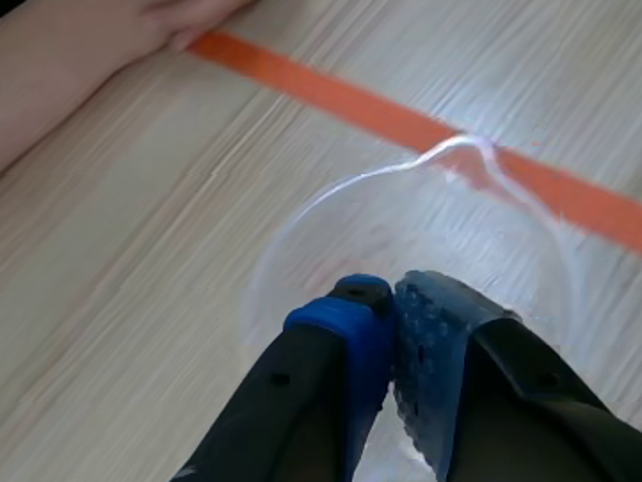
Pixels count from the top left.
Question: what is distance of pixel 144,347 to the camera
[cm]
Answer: 32 cm.

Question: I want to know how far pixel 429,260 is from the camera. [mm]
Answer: 289 mm.

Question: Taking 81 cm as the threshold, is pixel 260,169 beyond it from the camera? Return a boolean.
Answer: False

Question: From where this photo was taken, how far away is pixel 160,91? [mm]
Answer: 413 mm.

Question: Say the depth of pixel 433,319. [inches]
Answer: 4 in.

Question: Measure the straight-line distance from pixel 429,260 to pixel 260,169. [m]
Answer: 0.11 m.

